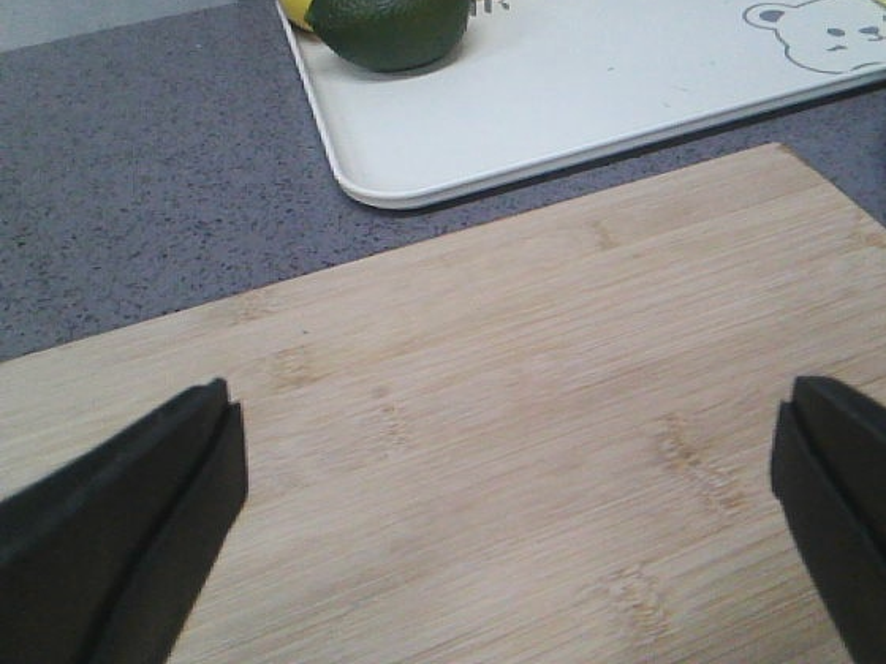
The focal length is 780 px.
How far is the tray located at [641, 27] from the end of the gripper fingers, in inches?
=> 15.3 in
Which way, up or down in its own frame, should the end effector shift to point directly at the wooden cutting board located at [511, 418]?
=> down
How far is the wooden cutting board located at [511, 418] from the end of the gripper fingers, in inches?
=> 4.9 in
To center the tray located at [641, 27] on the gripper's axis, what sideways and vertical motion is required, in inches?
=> 3.3 in right, then 1.4 in up
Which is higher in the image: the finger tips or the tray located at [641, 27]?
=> the tray located at [641, 27]
